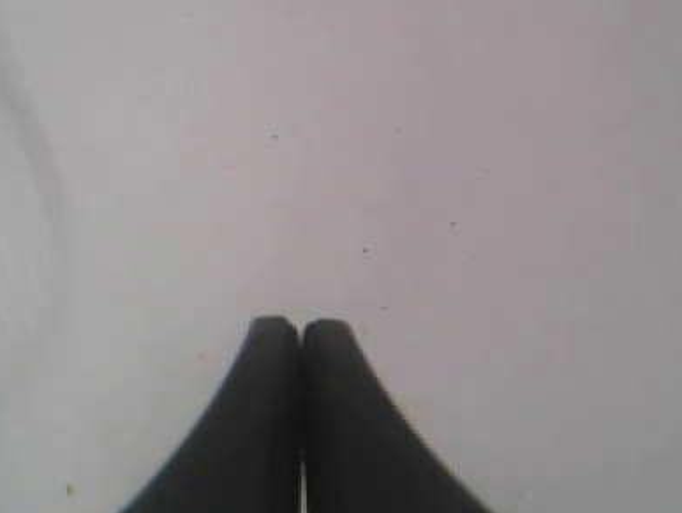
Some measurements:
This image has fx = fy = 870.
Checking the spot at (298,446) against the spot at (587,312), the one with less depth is the spot at (298,446).
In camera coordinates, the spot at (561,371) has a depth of 262 mm.
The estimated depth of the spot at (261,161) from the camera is 263 mm.
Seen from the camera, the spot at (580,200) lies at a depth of 255 mm.
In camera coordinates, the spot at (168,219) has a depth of 269 mm.
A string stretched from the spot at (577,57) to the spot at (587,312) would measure 74 mm.
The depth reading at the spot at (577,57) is 249 mm.
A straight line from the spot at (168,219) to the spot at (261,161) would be 35 mm long.
